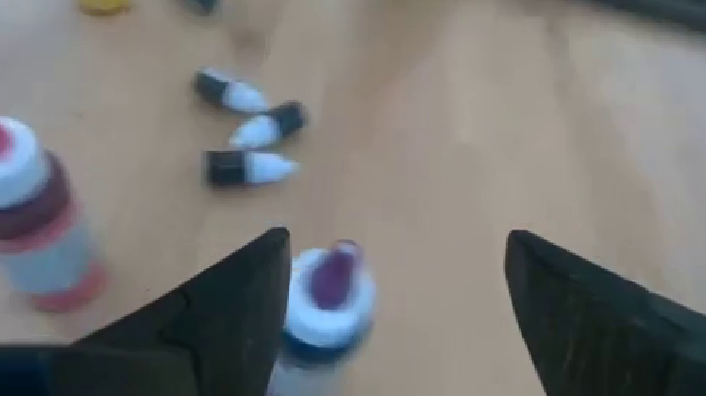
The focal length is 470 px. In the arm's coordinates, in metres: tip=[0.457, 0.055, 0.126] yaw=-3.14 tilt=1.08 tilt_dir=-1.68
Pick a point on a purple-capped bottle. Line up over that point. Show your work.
Purple-capped bottle: pixel (320, 300)
Going straight down, the gripper lands at: (353, 352)
Gap right in the image ~ -0.014 m
Gap up in the image ~ 0.011 m
Image right, in the arm's axes = (cos(yaw), sin(yaw)) = (cos(-3.14), sin(-3.14)) = (-1.000, -0.002)
Image up, in the arm's axes = (-sin(yaw), cos(yaw)) = (0.002, -1.000)
Move = gap right * image right + gap up * image up = -0.014 * (-1.000, -0.002) + 0.011 * (0.002, -1.000) = (0.014, -0.011) m
Target = tip + move = (0.457, 0.055) + (0.014, -0.011) = (0.471, 0.044) m
Length of the move = sqrt(0.014**2 + (-0.011)**2) = 0.018 m
Lined up before the move (within 0.02 m)? 0.018 < 0.02, so yes
